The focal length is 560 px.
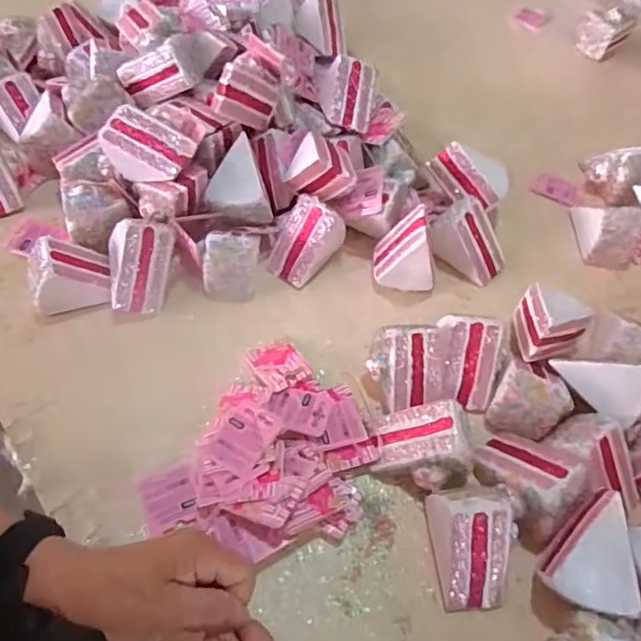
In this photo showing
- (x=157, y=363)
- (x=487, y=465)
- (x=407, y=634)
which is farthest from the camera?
(x=157, y=363)

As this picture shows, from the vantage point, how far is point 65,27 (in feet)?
2.425

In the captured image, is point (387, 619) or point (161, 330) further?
point (161, 330)

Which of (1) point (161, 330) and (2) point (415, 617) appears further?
(1) point (161, 330)

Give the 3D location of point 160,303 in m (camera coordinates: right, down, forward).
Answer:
(-0.175, -0.018, 0.609)

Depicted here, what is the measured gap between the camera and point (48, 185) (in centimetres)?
68.0

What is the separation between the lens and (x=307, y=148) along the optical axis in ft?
2.089

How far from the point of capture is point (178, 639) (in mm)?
433

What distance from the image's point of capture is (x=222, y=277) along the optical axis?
59.5 centimetres

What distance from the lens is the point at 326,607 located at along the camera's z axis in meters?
0.453

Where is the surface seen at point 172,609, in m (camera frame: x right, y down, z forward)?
(-0.087, 0.170, 0.330)

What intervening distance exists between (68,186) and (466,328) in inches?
17.61

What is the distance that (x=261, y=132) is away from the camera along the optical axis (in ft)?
2.165

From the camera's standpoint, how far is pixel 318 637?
43.8 centimetres

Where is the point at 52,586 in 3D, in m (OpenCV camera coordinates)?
(-0.162, 0.160, 0.336)

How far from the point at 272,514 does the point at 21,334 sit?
332 mm

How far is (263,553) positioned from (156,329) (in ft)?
0.844

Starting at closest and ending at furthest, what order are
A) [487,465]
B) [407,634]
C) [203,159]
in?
[407,634] → [487,465] → [203,159]

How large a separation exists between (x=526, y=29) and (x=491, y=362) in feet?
2.429

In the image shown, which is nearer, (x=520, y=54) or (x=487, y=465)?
(x=487, y=465)

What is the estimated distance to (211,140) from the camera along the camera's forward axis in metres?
0.635

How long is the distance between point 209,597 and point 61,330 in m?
0.351

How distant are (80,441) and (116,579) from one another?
20.8 cm
